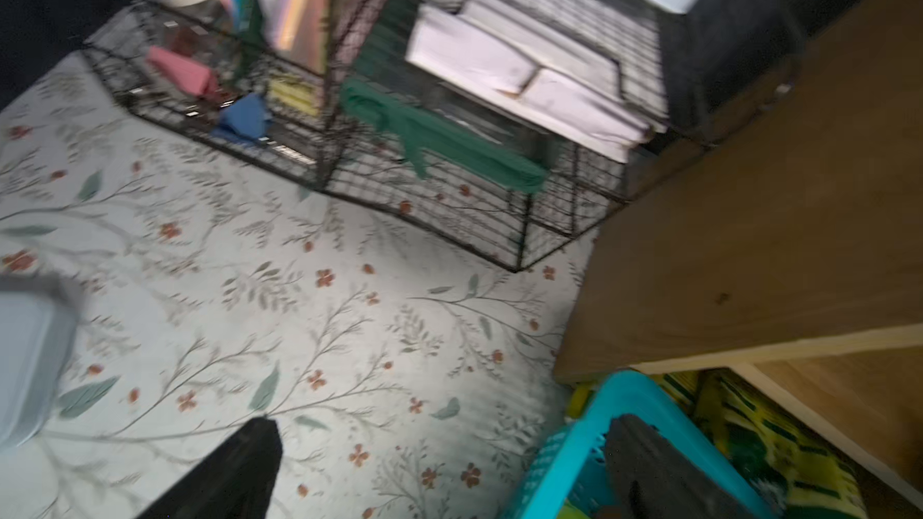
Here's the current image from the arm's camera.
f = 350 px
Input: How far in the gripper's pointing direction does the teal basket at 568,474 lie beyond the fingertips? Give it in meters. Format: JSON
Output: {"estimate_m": 0.055}
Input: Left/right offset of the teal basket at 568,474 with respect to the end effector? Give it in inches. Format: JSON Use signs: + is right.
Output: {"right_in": 2.9}
